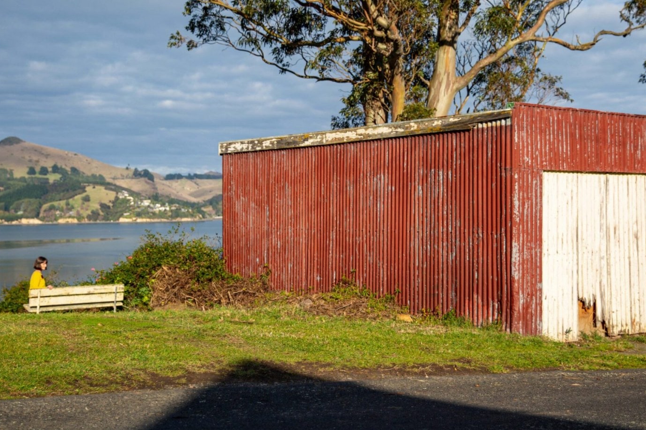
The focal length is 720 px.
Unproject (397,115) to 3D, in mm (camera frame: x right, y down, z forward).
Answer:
(2457, -3296, 23488)

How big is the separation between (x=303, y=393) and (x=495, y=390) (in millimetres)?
2095

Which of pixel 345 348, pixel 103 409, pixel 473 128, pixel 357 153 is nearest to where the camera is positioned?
pixel 103 409

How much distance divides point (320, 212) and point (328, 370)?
21.5 ft

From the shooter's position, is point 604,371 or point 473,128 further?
point 473,128

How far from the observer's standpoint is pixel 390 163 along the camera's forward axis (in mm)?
13818

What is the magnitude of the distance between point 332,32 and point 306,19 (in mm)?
1013

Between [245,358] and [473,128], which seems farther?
[473,128]

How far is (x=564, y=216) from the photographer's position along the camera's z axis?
11989 millimetres

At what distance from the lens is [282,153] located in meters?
16.2

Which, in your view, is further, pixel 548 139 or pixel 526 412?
pixel 548 139

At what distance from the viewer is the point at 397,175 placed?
13.7 metres

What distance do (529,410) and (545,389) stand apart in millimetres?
1147

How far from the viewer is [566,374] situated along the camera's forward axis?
8929 mm

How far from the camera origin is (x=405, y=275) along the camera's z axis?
44.1 ft

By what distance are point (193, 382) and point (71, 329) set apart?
12.8 ft

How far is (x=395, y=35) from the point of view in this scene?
73.2 ft

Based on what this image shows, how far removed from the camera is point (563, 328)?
39.0ft

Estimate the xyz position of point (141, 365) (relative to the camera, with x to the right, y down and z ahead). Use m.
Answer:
(-2.14, 1.78, 8.64)

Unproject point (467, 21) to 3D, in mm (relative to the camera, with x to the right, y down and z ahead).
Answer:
(5026, -6741, 24564)

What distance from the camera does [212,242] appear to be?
59.8 feet

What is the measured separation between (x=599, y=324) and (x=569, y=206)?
218 cm

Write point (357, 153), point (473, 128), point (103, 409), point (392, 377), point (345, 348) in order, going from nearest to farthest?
point (103, 409) → point (392, 377) → point (345, 348) → point (473, 128) → point (357, 153)
